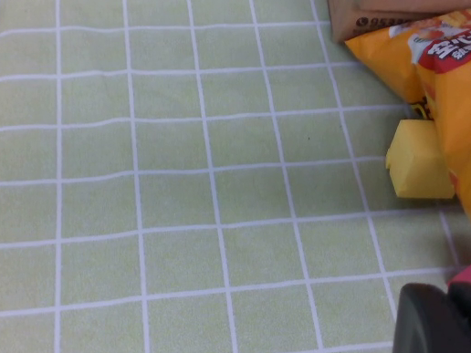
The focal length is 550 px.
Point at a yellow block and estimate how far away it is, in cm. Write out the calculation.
Position in the image: (420, 160)
Opposite edges: (402, 120), (426, 198)
Size in pixels = √((426 − 402)² + (198 − 120)²) = 82 px
Actual size ≈ 5.2 cm
Distance from the camera = focal length × actual size / size in pixels = 550 × 5.2 / 82 = 34.9 cm
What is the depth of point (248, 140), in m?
0.377
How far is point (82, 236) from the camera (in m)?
0.336
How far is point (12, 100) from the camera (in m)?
0.377
